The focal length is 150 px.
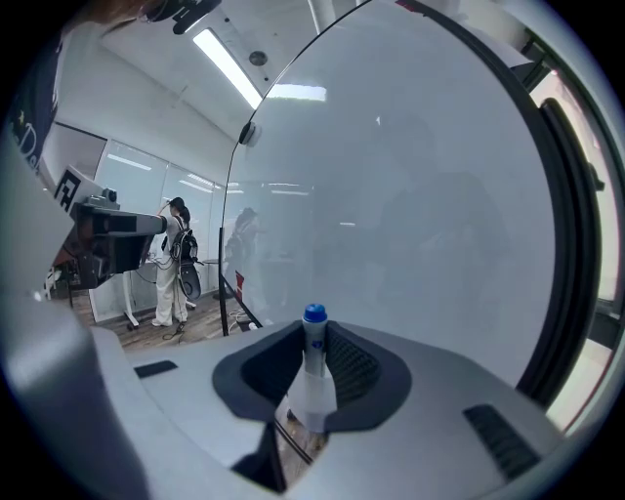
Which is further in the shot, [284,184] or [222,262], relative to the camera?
[222,262]

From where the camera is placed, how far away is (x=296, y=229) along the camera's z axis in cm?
23.4

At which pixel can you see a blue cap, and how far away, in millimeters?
(313,313), 99 millimeters

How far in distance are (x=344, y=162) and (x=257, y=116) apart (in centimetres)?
66.9

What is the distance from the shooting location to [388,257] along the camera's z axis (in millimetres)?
122

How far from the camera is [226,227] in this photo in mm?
775

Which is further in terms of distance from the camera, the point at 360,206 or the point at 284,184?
the point at 284,184

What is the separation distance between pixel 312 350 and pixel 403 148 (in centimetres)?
18.5

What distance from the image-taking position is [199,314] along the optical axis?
1.962 meters

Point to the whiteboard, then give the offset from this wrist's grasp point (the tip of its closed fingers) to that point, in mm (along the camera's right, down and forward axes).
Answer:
[420, 215], offset (91, -80, -6)

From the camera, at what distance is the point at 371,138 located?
0.130 metres

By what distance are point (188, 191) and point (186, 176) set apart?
305 mm

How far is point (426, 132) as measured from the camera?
8.8 cm

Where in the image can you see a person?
[172, 270]

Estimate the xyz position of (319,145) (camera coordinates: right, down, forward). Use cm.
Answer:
(0.8, -15.7, 19.3)

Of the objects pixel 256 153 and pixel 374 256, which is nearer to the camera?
pixel 374 256

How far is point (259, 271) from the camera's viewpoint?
35.3cm

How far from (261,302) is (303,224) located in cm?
24.1

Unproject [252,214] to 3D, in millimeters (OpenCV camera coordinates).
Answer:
(-182, -104, 407)

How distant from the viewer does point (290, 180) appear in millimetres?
252
